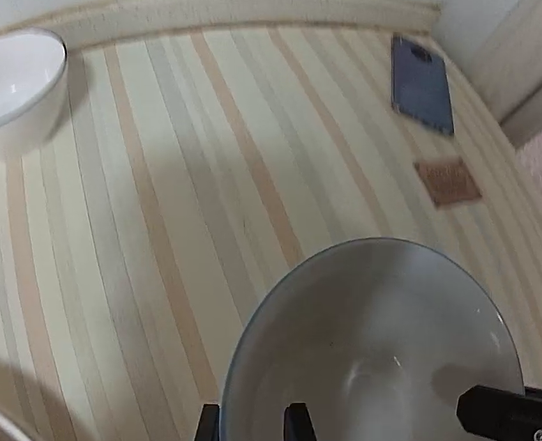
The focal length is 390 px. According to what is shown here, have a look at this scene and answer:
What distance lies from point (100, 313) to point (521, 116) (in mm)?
569

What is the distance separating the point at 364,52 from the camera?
0.413 m

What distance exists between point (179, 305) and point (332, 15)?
14.72 inches

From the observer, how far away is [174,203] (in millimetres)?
272

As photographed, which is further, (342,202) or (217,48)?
(217,48)

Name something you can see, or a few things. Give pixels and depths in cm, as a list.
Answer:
- blue phone (421, 85): 40.5 cm
- brown label (448, 181): 34.9 cm

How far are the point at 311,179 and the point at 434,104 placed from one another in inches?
7.86

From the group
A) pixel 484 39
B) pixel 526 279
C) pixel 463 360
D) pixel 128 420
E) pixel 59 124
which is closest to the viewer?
pixel 463 360

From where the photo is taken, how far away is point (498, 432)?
0.094 meters

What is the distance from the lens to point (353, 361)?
141mm

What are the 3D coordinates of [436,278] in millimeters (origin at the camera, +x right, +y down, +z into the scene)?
(60, 19, 131)

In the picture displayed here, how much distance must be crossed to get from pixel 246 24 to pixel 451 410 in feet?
1.305

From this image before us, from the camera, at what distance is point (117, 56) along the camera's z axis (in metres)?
0.331

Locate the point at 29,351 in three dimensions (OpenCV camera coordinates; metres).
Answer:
(-0.154, 0.076, 0.203)

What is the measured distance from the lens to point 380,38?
0.440m

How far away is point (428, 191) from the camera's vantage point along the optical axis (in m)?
0.336

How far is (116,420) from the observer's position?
7.80 inches

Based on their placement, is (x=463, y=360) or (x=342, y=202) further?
(x=342, y=202)
